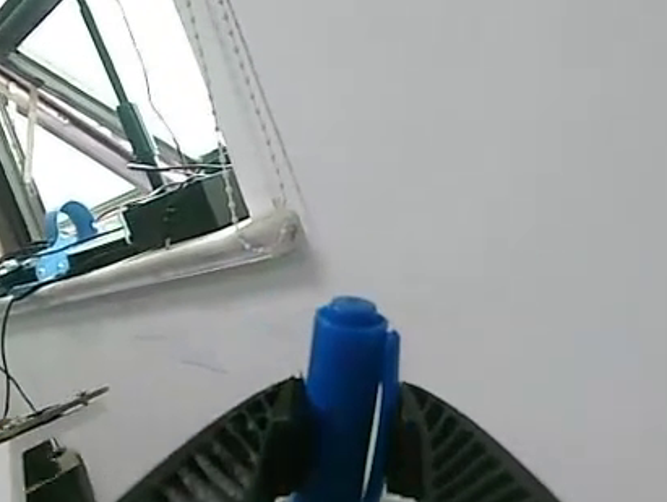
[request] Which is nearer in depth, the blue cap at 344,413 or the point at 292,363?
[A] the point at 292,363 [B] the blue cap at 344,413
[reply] B
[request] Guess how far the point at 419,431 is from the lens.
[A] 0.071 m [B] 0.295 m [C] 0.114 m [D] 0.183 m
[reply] C
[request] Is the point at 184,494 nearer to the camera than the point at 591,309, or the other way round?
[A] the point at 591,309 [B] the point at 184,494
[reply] B
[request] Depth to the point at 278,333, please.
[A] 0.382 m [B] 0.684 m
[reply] B
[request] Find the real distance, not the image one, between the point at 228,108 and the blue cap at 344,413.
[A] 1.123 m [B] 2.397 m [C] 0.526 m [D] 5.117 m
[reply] C
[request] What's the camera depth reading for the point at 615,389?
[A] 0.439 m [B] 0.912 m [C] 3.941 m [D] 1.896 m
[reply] A
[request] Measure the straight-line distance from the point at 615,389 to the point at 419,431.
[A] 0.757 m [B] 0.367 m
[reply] B
